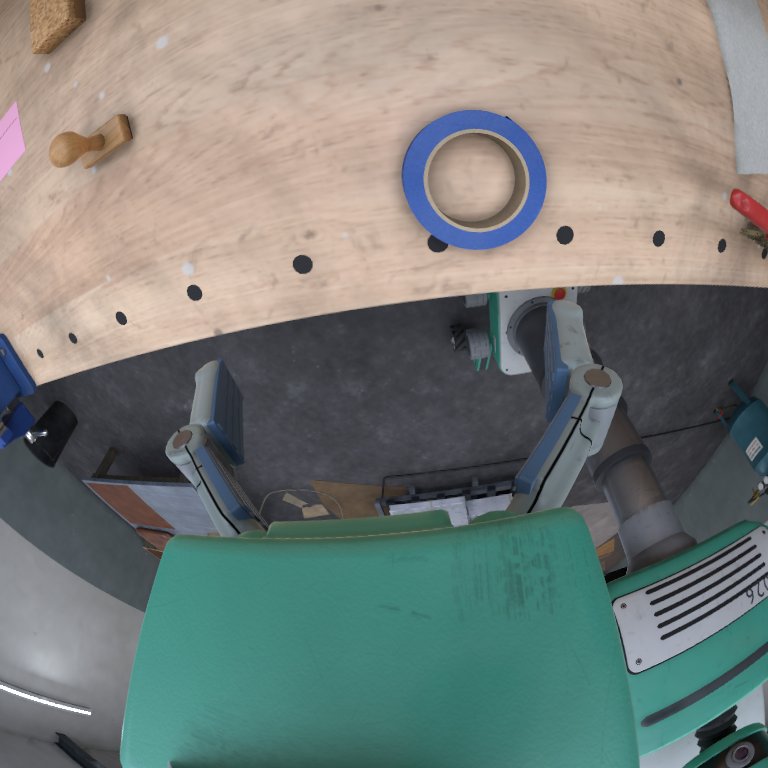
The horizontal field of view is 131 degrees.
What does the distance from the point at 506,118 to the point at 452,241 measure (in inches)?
4.27

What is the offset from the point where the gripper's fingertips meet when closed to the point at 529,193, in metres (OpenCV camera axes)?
(0.113, -0.134, 0.087)

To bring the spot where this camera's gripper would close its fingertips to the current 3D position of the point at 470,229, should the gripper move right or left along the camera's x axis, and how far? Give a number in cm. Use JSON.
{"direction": "right", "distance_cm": 6.8}

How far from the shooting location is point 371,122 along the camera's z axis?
203 millimetres

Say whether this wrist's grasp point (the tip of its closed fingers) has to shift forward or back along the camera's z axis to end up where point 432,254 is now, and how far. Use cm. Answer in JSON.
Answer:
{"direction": "forward", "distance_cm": 14.8}

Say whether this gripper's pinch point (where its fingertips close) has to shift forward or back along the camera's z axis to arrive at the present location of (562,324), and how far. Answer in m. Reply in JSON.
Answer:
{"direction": "back", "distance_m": 0.030}

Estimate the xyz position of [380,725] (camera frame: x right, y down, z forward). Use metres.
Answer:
(0.000, 0.038, 0.023)

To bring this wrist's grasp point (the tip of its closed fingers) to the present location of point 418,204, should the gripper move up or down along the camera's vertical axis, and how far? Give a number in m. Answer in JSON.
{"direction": "up", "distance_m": 0.121}

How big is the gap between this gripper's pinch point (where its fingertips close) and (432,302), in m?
1.180

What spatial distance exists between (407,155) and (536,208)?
108 mm

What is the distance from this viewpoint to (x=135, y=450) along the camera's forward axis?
192.4 cm

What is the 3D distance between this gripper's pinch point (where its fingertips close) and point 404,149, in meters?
0.193

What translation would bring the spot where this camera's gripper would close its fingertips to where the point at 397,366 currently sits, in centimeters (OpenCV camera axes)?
(5.9, -6.3, 132.4)

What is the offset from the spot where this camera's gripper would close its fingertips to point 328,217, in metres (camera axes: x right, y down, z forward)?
(-0.045, -0.126, 0.127)

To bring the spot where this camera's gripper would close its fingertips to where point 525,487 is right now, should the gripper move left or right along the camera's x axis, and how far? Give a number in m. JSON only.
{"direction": "right", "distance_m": 0.030}

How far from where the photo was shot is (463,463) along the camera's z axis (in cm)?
189.8

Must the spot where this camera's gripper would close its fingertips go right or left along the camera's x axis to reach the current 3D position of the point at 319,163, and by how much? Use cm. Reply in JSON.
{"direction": "left", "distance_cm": 5.0}

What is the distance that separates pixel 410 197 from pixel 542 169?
0.106m

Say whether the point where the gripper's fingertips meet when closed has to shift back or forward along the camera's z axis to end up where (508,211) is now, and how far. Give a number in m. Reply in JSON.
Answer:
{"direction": "forward", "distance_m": 0.107}

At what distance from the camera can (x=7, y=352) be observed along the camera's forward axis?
0.310 m
